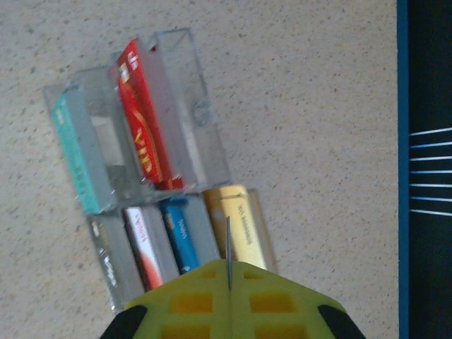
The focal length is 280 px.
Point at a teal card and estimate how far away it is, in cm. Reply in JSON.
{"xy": [71, 156], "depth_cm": 20.5}
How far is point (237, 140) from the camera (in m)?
0.289
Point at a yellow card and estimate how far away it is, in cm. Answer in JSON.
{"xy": [240, 226], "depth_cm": 16.8}
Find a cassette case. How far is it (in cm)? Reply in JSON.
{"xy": [163, 191], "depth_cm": 18.8}
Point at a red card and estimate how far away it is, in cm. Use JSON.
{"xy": [145, 116], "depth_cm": 17.2}
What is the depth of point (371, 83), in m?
0.366
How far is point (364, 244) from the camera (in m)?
0.355
